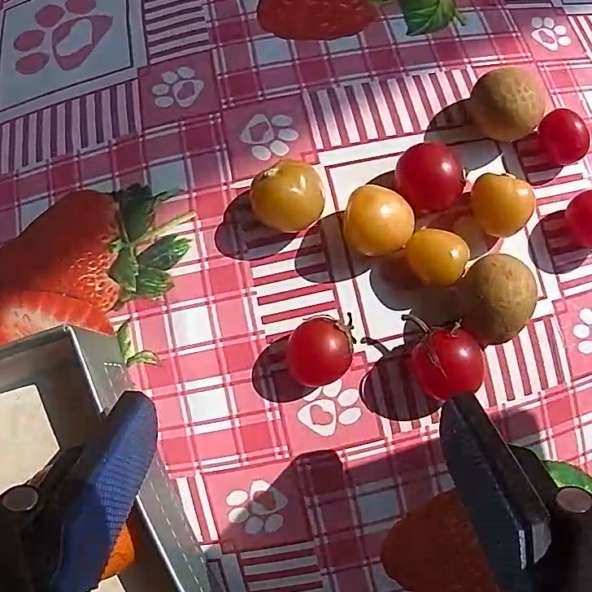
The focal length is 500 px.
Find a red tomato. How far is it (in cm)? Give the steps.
Position in the image: (430, 172)
Opposite edges: (407, 149), (453, 204)
Size in the image = √((453 − 407)² + (204 − 149)²) = 72 px
True size ≈ 2.2 cm
Depth = focal length × true size / size in the image = 500 × 2.2 / 72 = 15.3 cm
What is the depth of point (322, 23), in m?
0.183
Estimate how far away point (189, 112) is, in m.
0.176
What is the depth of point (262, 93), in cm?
17.7
